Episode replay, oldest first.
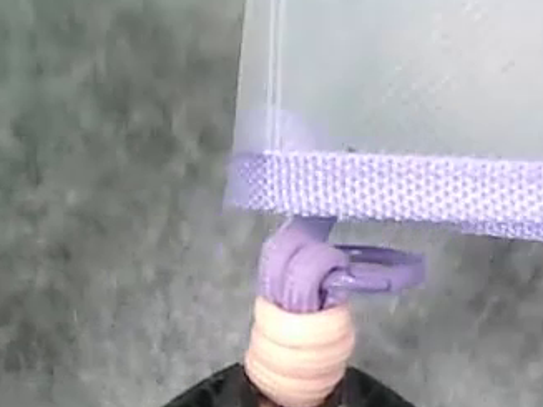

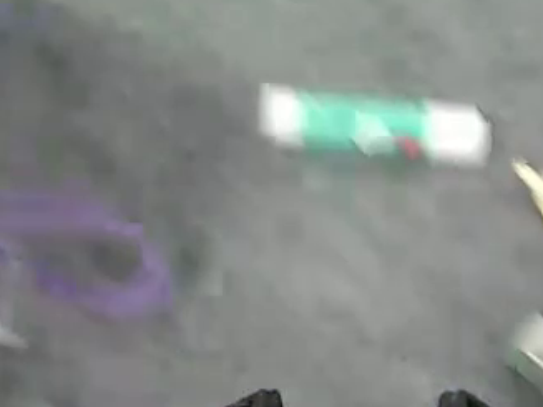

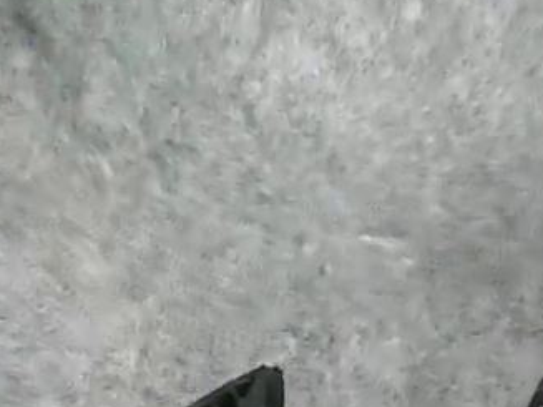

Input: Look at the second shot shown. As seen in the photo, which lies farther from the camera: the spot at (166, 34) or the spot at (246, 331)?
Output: Looks like the spot at (166, 34).
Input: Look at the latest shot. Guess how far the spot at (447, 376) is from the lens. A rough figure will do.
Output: The depth is 20 cm.
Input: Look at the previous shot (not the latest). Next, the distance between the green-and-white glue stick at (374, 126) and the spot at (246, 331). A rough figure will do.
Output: Around 9 cm.
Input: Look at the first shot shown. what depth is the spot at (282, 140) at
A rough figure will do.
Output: It's about 19 cm away.
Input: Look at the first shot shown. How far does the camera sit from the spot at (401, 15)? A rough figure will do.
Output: 18 cm.
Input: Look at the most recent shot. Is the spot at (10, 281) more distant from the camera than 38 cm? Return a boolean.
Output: False
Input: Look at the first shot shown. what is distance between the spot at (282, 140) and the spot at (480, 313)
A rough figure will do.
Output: Close to 7 cm.
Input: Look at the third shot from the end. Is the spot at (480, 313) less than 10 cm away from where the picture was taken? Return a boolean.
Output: False
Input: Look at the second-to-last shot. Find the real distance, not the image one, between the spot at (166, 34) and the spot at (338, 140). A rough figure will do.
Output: Roughly 8 cm in a straight line.
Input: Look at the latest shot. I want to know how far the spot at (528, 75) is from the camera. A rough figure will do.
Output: The camera is 20 cm from the spot at (528, 75).
